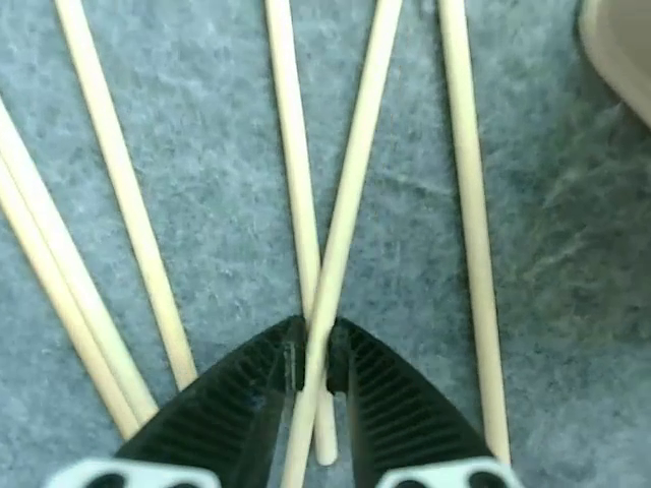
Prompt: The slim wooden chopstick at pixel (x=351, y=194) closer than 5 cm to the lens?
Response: no

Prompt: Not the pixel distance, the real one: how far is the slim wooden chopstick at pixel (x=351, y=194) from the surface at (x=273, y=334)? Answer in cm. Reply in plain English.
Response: Roughly 4.0 cm in a straight line.

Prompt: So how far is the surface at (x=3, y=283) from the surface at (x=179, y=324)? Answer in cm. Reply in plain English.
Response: Just about 4.8 cm.

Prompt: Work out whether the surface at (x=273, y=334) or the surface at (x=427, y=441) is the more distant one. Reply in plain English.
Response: The surface at (x=273, y=334), it's more distant.

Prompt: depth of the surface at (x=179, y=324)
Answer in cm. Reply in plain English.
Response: Estimated at 12.0 cm.

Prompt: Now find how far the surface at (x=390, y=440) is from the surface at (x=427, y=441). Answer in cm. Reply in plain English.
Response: About 0.7 cm apart.

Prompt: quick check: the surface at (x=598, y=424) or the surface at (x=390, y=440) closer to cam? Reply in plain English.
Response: The surface at (x=390, y=440) is closer to the camera.

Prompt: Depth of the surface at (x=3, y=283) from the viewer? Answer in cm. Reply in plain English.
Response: The camera is 12.1 cm from the surface at (x=3, y=283).

